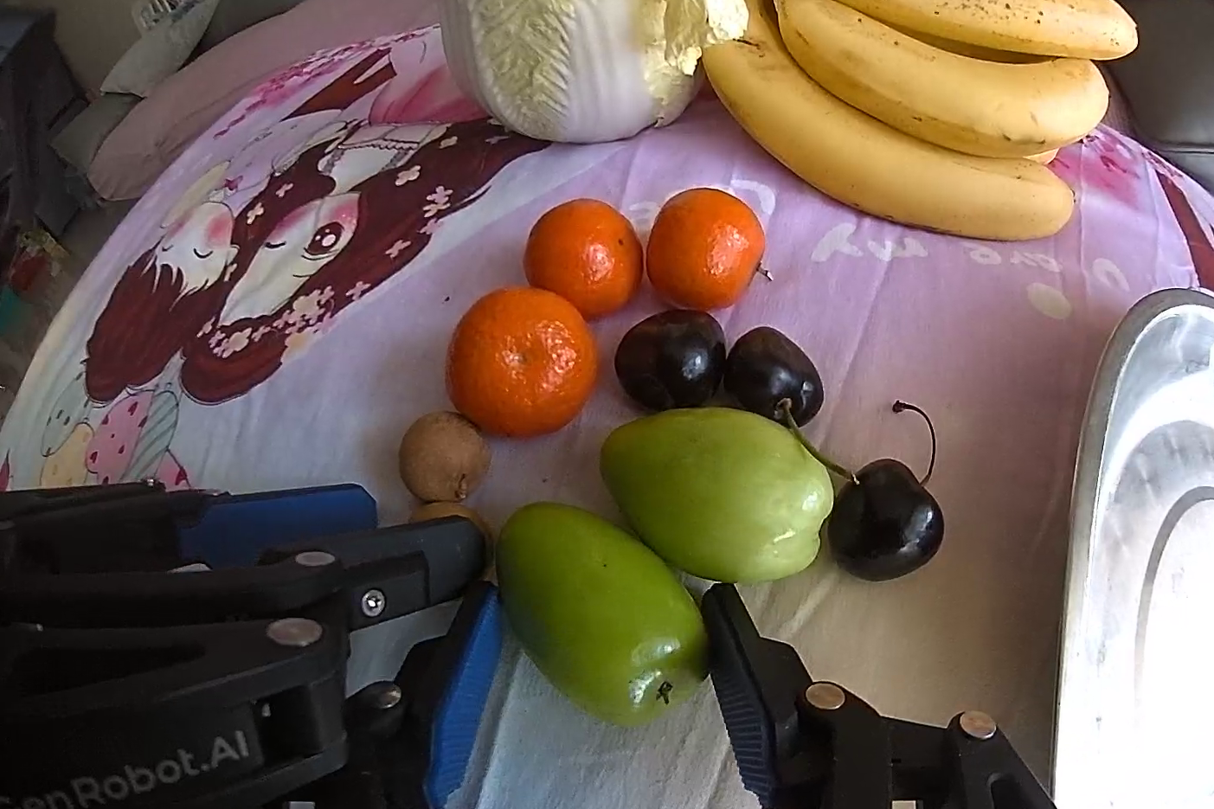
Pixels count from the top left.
**Question:** will need to grip the bright green fruit at (608, 623), how wide is it
I need it in cm. Just the number.
**Answer:** 3.4

